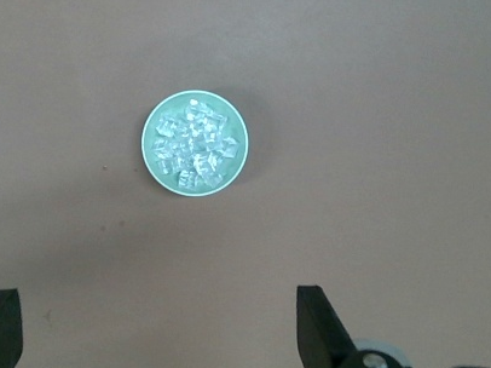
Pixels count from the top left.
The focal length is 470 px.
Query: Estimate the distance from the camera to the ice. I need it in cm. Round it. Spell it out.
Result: Sixty-one centimetres
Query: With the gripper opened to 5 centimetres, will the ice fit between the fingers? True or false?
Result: False
